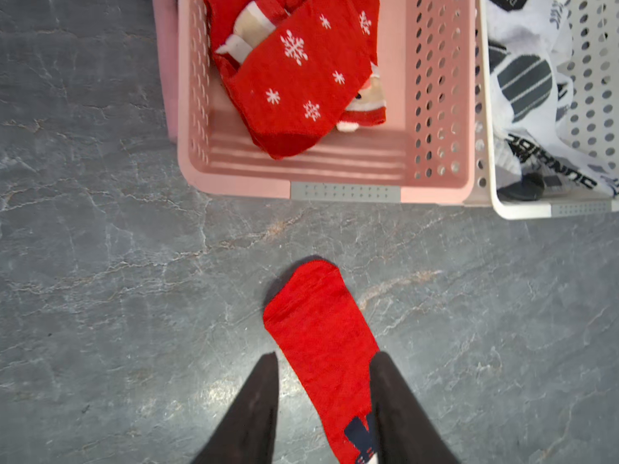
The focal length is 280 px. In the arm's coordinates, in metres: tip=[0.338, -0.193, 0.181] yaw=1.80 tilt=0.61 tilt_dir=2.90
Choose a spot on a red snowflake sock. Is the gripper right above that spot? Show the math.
Red snowflake sock: pixel (297, 81)
Where the gripper would land: (263, 284)
Offset right in the image ≈ 0.021 m
Offset up in the image ≈ 0.158 m
Image right, in the arm's axes = (cos(yaw), sin(yaw)) = (cos(1.80), sin(1.80)) = (-0.227, 0.974)
Image up, in the arm's axes = (-sin(yaw), cos(yaw)) = (-0.974, -0.227)
Move = offset right · image right + offset up · image up = 0.021 · (-0.227, 0.974) + 0.158 · (-0.974, -0.227) = (-0.159, -0.015) m
Goal = tip + move = (0.338, -0.193) + (-0.159, -0.015) = (0.179, -0.208) m
Length of the move = √((-0.159)² + (-0.015)²) = 0.160 m
Lined up (within 0.02 m)? 0.160 ≥ 0.02, so no
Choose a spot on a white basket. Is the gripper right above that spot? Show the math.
White basket: pixel (607, 69)
Where the gripper would land: (263, 284)
Offset right in the image ≈ 0.363 m
Offset up in the image ≈ 0.209 m
Image right, in the arm's axes = (cos(yaw), sin(yaw)) = (cos(1.80), sin(1.80)) = (-0.227, 0.974)
Image up, in the arm's axes = (-sin(yaw), cos(yaw)) = (-0.974, -0.227)
Move = offset right · image right + offset up · image up = 0.363 · (-0.227, 0.974) + 0.209 · (-0.974, -0.227) = (-0.286, 0.306) m
Goal = tip + move = (0.338, -0.193) + (-0.286, 0.306) = (0.052, 0.113) m
Length of the move = √((-0.286)² + 0.306²) = 0.419 m
Lined up (within 0.02 m)? 0.419 ≥ 0.02, so no
